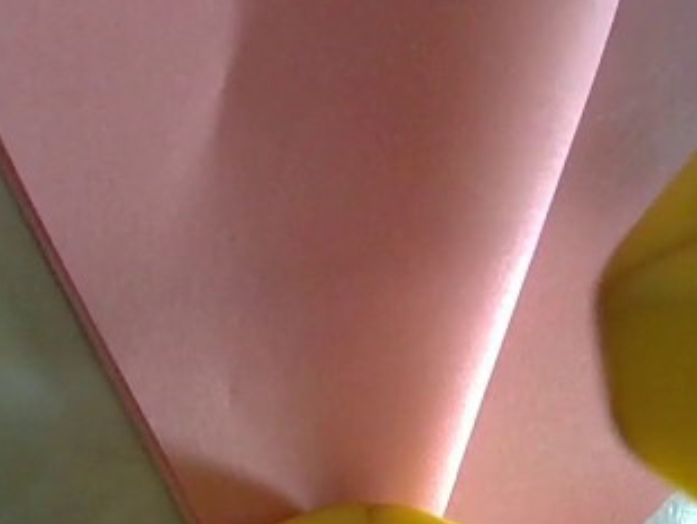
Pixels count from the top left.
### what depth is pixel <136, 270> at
The depth is 78 millimeters.

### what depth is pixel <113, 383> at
The depth is 79 millimeters.

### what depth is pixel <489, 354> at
The depth is 104 millimeters.

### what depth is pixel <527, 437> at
The depth is 110 millimeters.

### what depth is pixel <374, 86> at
The depth is 88 millimeters.

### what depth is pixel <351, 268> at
The depth is 90 millimeters.

